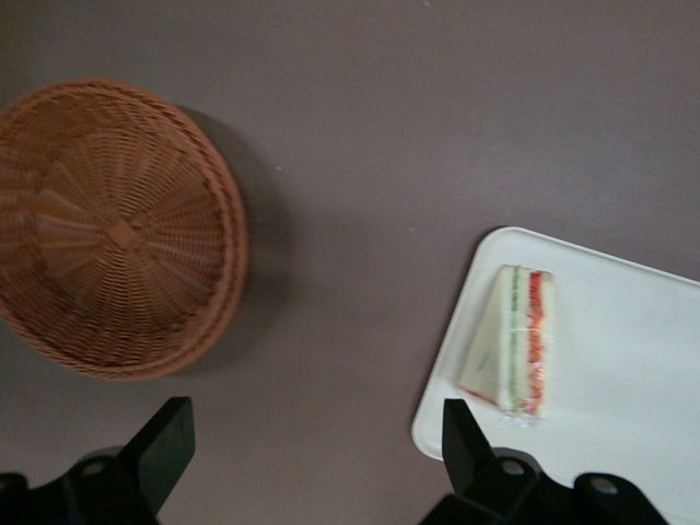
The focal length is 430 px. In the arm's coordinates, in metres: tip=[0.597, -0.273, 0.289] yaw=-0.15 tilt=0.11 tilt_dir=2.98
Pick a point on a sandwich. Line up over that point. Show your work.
Sandwich: pixel (514, 341)
Where the gripper would land: (369, 272)
Gap right in the picture ≈ 0.134 m
Gap up in the picture ≈ -0.052 m
Picture right, in the arm's axes = (cos(yaw), sin(yaw)) = (cos(-0.15), sin(-0.15)) = (0.989, -0.149)
Picture up, in the arm's axes = (-sin(yaw), cos(yaw)) = (0.149, 0.989)
Move = gap right × picture right + gap up × picture up = 0.134 × (0.989, -0.149) + (-0.052) × (0.149, 0.989) = (0.125, -0.071) m
New position = tip + move = (0.597, -0.273) + (0.125, -0.071) = (0.722, -0.344) m
Distance to move = √(0.125² + (-0.071)²) = 0.144 m
Lined up before moving (within 0.02 m)? 0.144 ≥ 0.02, so no
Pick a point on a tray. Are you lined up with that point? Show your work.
Tray: pixel (634, 361)
Where the gripper would land: (369, 272)
Gap right in the picture ≈ 0.274 m
Gap up in the picture ≈ -0.092 m
Picture right, in the arm's axes = (cos(yaw), sin(yaw)) = (cos(-0.15), sin(-0.15)) = (0.989, -0.149)
Picture up, in the arm's axes = (-sin(yaw), cos(yaw)) = (0.149, 0.989)
Move = gap right × picture right + gap up × picture up = 0.274 × (0.989, -0.149) + (-0.092) × (0.149, 0.989) = (0.257, -0.132) m
New position = tip + move = (0.597, -0.273) + (0.257, -0.132) = (0.854, -0.405) m
Distance to move = √(0.257² + (-0.132)²) = 0.289 m
Lined up (within 0.02 m)? 0.289 ≥ 0.02, so no
